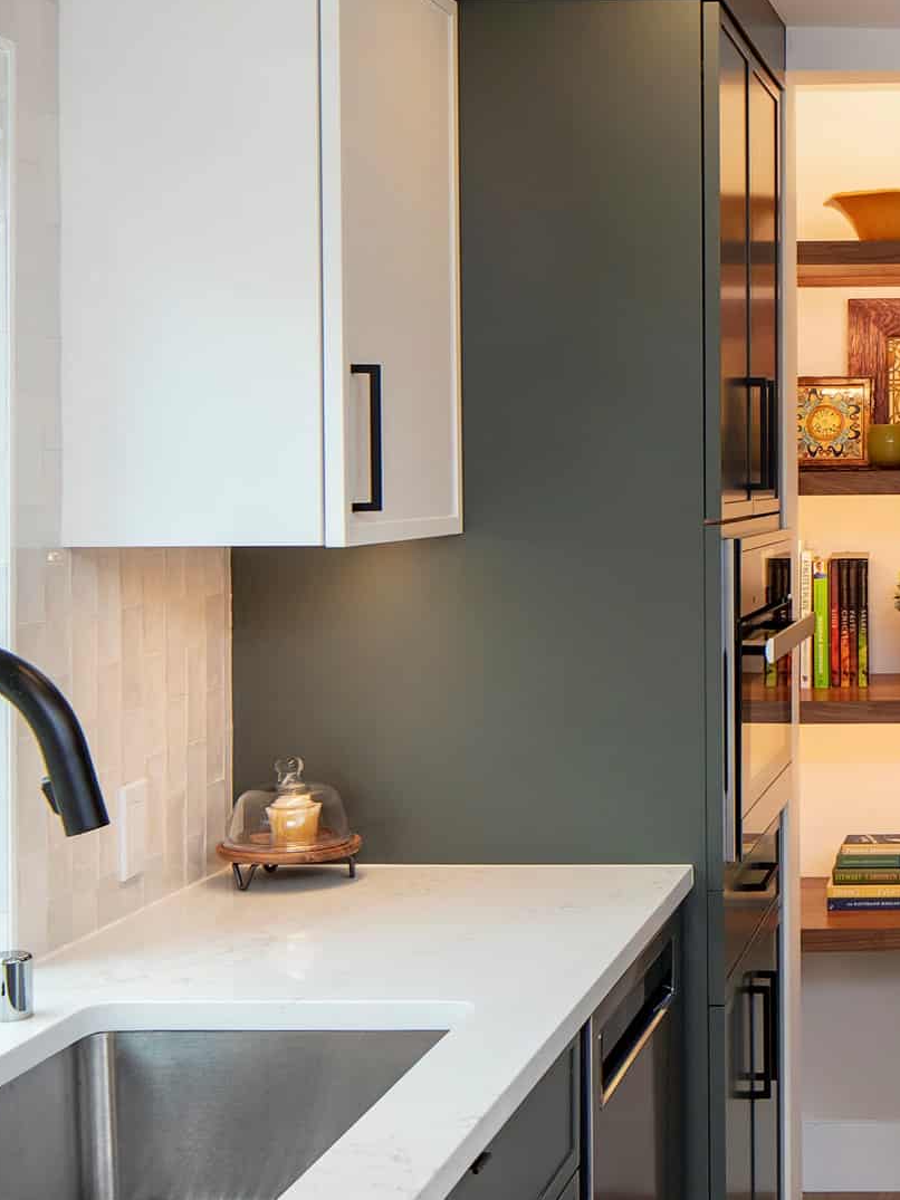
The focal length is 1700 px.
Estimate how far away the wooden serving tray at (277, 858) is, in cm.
223.0
